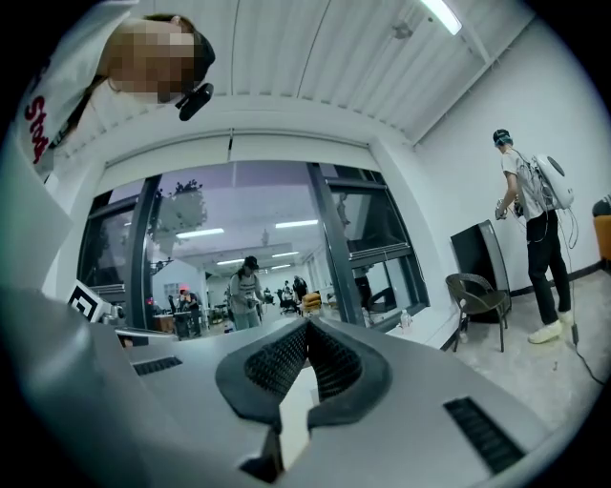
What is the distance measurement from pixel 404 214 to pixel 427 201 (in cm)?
37.5

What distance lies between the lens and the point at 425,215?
1.348 m

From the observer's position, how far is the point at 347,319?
1.148 m

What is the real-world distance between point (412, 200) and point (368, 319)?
1.475 meters

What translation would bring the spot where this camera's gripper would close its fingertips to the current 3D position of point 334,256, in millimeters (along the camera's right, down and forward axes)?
(257, 54, 1161)

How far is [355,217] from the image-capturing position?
148.0 centimetres

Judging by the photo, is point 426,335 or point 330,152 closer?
point 426,335

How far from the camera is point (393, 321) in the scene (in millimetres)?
1191

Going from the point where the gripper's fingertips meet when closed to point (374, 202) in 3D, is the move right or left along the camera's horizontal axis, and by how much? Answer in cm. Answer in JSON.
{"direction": "right", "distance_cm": 85.3}

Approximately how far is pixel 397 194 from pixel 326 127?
127.1 cm

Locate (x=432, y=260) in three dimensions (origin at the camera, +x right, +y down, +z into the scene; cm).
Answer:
(137.6, 17.2, 127.1)

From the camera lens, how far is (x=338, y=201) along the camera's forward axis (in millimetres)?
1462

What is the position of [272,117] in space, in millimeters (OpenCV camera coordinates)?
(-379, -1421, 1276)

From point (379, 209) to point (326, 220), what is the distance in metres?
0.812

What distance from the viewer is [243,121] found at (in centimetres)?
120.9

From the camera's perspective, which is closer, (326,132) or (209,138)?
(209,138)

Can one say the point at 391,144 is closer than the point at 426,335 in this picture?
No

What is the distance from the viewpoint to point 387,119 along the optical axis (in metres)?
1.711

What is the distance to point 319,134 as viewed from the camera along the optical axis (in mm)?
1606

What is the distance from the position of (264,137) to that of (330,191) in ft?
3.221

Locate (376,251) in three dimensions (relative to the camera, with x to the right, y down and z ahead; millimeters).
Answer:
(700, 63, 1358)

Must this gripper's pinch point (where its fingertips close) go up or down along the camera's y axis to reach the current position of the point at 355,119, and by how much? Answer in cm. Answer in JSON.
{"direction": "up", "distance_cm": 182.0}

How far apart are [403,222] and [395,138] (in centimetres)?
155.1

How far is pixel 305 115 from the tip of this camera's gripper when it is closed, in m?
2.015

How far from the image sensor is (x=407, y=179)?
59.08 inches
